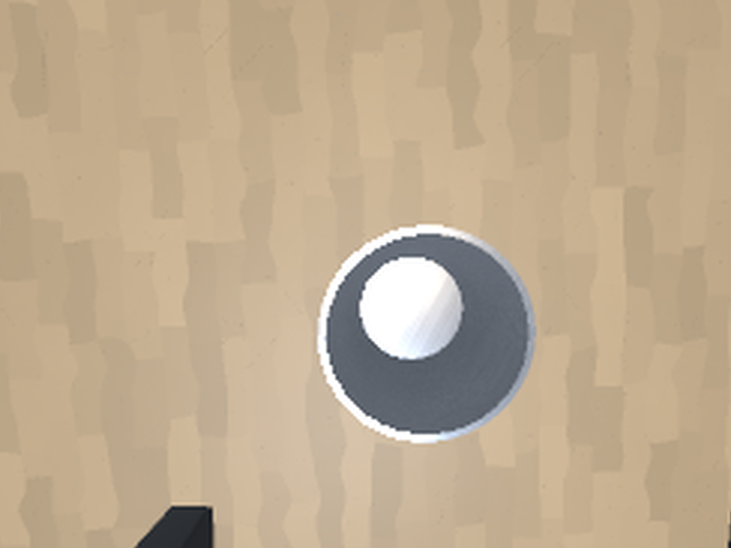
- the cup at x=426, y=333 to point x=358, y=91 dist (centimetres): 13.6
- Distance (point x=501, y=67, point x=372, y=28) (centimetres): 7.2
- straight-line distance point x=211, y=315 to point x=313, y=366 (centimetres): 6.3
- the cup at x=426, y=333 range from camera (centimetres): 36.8
- point x=211, y=315 observed depth (centimetres): 37.2
